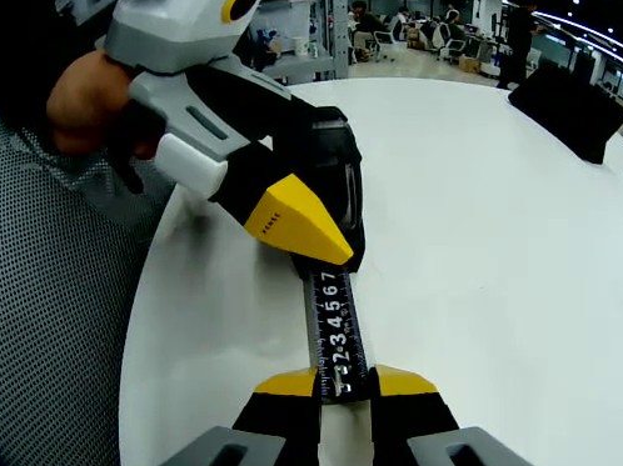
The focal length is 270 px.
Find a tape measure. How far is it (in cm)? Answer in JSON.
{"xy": [337, 349], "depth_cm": 12.1}
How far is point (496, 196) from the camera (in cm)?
20.9
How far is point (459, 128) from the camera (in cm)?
30.1
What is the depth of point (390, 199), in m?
0.209
